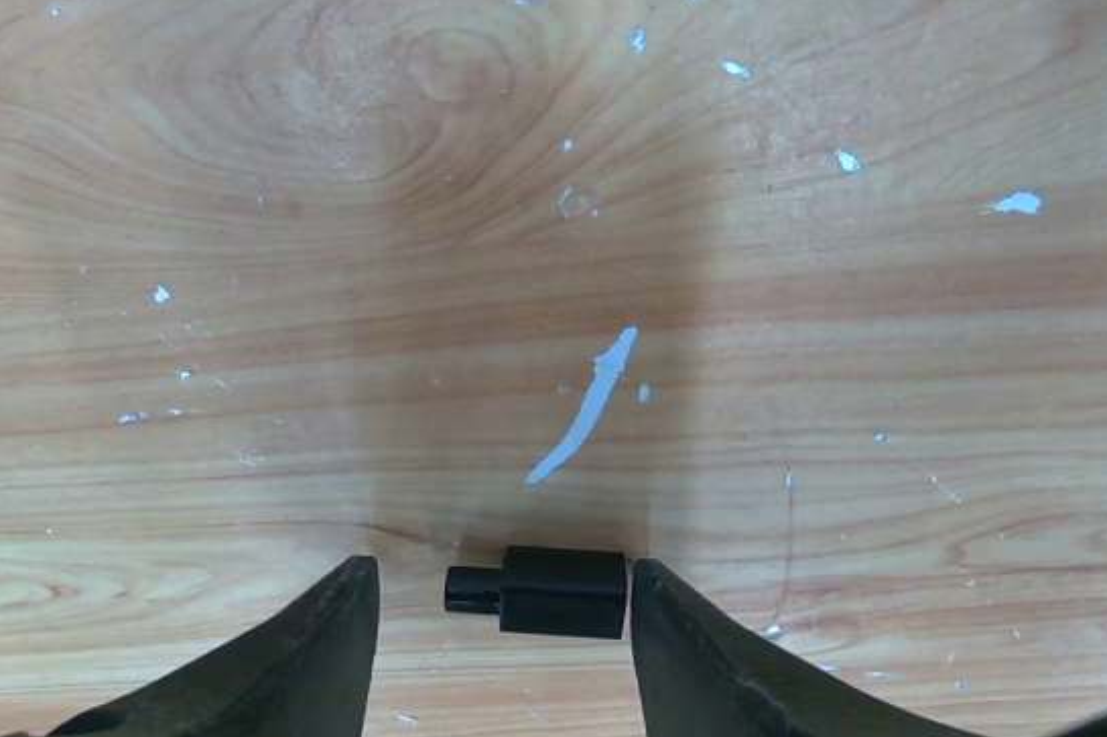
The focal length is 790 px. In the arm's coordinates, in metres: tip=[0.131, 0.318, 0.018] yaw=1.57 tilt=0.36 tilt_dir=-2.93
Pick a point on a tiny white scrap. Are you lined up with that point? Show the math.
Tiny white scrap: pixel (1024, 202)
Where the gripper would land: (476, 576)
Error right in the picture ≈ 0.082 m
Error up in the picture ≈ 0.069 m
Picture right, in the arm's axes = (cos(yaw), sin(yaw)) = (cos(1.57), sin(1.57)) = (0.001, 1.000)
Picture up, in the arm's axes = (-sin(yaw), cos(yaw)) = (-1.000, 0.001)
Move = error right × picture right + error up × picture up = 0.082 × (0.001, 1.000) + 0.069 × (-1.000, 0.001) = (-0.069, 0.082) m
New position = tip + move = (0.131, 0.318) + (-0.069, 0.082) = (0.062, 0.400) m
Distance to move = √((-0.069)² + 0.082²) = 0.107 m
Lined up (within 0.02 m)? 0.107 ≥ 0.02, so no
